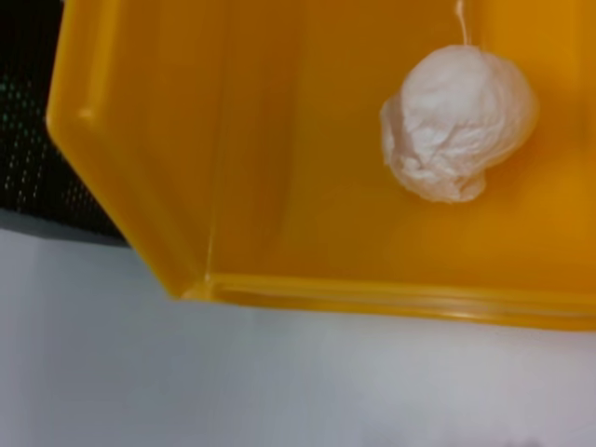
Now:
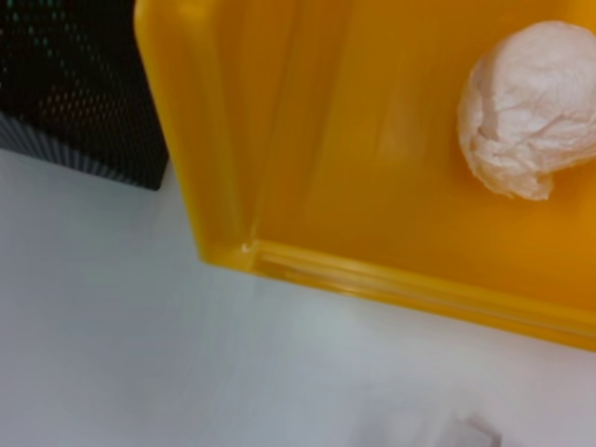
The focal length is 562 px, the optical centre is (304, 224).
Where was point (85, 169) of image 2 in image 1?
[101, 241]
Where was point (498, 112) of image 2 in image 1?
[410, 132]
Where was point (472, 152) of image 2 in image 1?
[398, 170]
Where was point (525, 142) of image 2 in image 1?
[438, 154]
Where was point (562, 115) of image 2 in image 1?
[457, 125]
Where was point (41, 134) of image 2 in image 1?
[40, 219]
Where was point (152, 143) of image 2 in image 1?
hidden
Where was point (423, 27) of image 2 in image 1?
[359, 71]
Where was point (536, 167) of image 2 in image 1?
[456, 172]
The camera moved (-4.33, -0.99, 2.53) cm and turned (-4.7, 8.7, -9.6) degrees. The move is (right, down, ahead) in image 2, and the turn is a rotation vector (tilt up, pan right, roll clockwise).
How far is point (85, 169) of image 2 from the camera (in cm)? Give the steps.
Same point in image 1: (101, 241)
Lens distortion: small
Corrected for the turn = (101, 241) rotated by (4.7, -8.7, 9.6) degrees = (2, 150)
Parallax in x = 2 - 85 = -83 px
Pixels from centre = 2 - 304 = -302 px
Depth = (focal length · move right - pixels from centre · move ahead) / parallax = (562 · (-4.33) - (-302) · 2.53) / (-83) = (-2433.46 - (-764.06)) / (-83) = -1669.4 / (-83) = 20.1 cm
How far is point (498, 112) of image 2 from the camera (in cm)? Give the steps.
Same point in image 1: (410, 132)
Lens distortion: small
Corrected for the turn = (410, 132) rotated by (4.7, -8.7, 9.6) degrees = (342, 98)
Parallax in x = 342 - 498 = -156 px
Pixels from centre = 342 - 304 = 38 px
Depth = (focal length · move right - pixels from centre · move ahead) / parallax = (562 · (-4.33) - 38 · 2.53) / (-156) = (-2433.46 - 96.14) / (-156) = -2529.6 / (-156) = 16.2 cm
